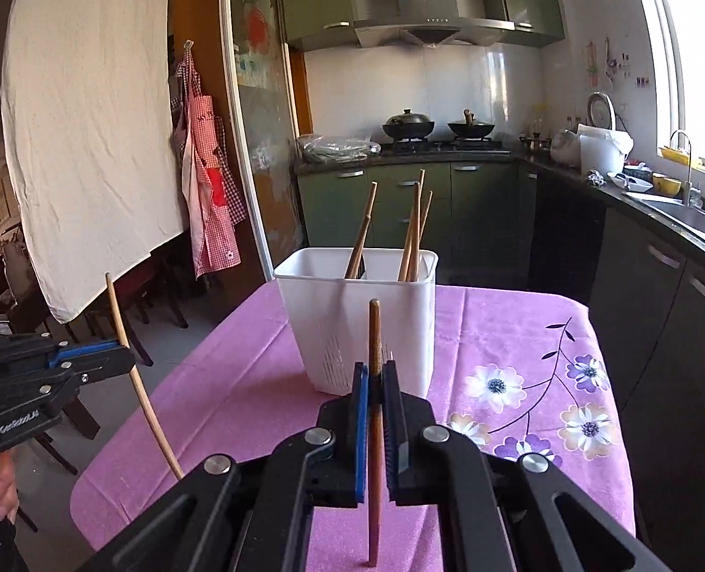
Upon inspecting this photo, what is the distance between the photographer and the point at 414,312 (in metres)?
0.252

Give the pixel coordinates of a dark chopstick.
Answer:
[373, 422]

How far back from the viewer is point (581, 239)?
97.4 cm

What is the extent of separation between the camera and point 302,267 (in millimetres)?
330

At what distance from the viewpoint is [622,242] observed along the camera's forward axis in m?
0.709

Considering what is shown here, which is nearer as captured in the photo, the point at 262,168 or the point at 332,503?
the point at 332,503

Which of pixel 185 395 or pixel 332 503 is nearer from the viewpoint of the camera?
pixel 332 503

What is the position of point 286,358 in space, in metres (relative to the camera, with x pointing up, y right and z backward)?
(-0.099, -0.091, -0.424)

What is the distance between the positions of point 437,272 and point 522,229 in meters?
0.607

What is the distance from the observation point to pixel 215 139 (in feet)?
3.774

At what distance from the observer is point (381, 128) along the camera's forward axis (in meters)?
2.036

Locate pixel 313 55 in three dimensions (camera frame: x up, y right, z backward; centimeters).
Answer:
(164.4, -30.3, -183.5)

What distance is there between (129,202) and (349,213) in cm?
122.4

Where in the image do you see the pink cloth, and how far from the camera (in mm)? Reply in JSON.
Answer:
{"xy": [502, 318], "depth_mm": 429}

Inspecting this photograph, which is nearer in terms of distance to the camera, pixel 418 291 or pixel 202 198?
pixel 418 291

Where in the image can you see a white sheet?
[87, 127]

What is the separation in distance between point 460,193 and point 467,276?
533 millimetres

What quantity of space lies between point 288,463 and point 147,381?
1.846 meters

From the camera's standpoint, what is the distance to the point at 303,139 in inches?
69.85

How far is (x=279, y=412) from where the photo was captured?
0.340 m
